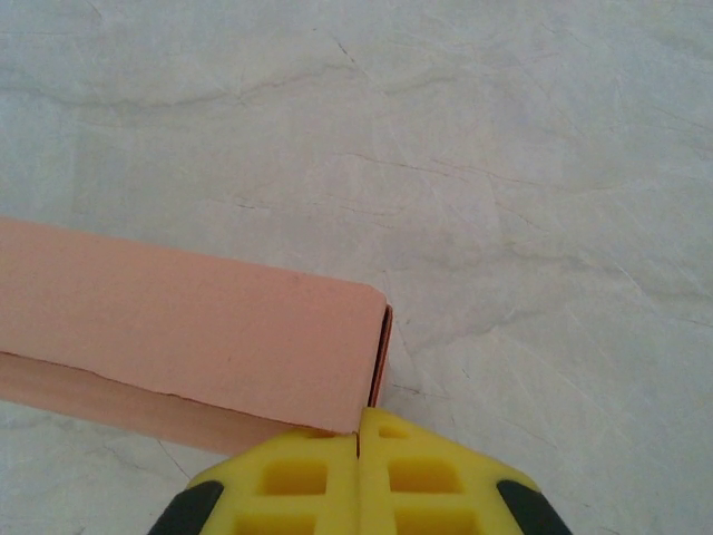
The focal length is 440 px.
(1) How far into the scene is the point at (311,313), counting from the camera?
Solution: 3.8in
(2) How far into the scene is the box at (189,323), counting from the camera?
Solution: 3.8in
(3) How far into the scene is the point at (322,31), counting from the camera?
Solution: 10.5in
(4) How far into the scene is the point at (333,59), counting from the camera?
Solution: 10.2in
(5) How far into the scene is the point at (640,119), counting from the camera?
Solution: 9.2in
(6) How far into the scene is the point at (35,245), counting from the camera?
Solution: 4.3in
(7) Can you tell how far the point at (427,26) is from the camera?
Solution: 10.4in
